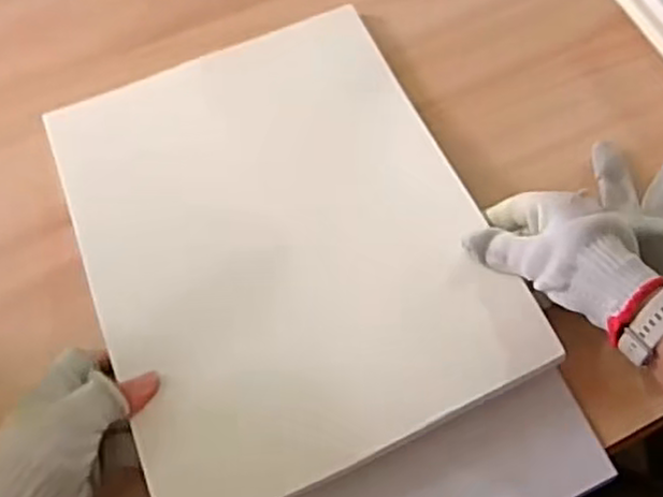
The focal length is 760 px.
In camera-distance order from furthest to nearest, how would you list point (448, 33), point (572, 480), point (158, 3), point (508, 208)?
point (158, 3) → point (448, 33) → point (508, 208) → point (572, 480)

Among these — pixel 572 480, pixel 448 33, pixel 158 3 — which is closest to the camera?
pixel 572 480

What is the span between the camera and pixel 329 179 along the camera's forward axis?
59.7 centimetres

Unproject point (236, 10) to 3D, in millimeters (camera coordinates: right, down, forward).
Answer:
(-74, -208, 716)

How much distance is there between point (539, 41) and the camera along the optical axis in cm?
62.9

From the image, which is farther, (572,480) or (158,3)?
(158,3)

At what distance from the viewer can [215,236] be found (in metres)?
0.58

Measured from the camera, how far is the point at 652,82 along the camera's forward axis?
1.937ft

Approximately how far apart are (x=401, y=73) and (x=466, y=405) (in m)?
0.29

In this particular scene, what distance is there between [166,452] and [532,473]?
0.741 feet

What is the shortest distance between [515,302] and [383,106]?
21.2 centimetres

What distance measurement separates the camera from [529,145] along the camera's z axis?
58.9 cm

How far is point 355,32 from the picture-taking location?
2.163 feet

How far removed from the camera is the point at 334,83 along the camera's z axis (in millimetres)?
640

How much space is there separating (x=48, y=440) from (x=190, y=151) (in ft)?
0.81

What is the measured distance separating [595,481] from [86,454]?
301 millimetres

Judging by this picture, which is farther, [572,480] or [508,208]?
[508,208]

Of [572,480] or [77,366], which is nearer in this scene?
[572,480]

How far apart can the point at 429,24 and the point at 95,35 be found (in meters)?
0.30

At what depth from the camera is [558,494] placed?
45.2 centimetres

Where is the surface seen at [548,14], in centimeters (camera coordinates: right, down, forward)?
(18.8, -20.2, 63.8)

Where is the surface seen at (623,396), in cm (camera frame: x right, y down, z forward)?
(19.7, 10.0, 47.8)

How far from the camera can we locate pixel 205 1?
0.73m
